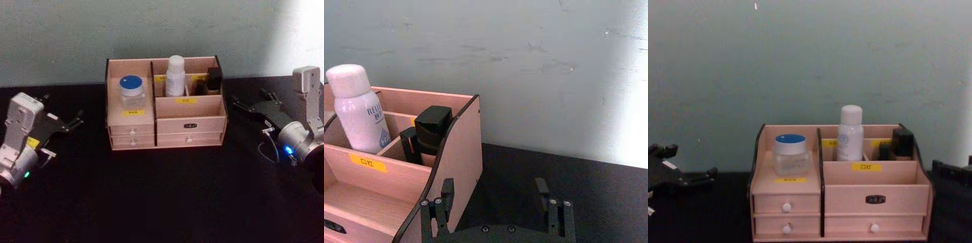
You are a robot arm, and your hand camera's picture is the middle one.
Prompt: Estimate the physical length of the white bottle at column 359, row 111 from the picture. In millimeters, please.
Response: roughly 101 millimetres

